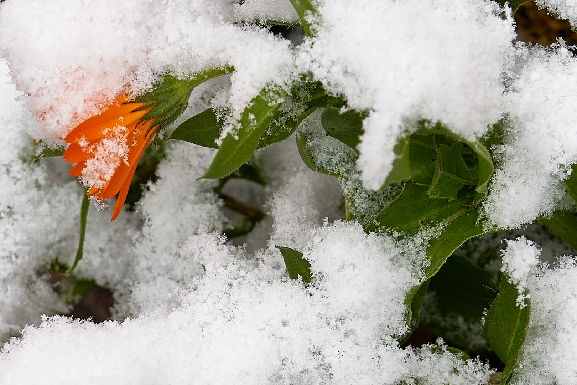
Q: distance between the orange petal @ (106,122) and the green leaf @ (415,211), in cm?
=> 10.1 centimeters
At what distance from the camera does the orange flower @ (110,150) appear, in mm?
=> 216 millimeters
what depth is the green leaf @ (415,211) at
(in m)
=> 0.228 meters
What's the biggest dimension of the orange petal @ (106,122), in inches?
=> 1.1 inches
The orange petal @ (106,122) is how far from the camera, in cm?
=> 21.6 centimeters
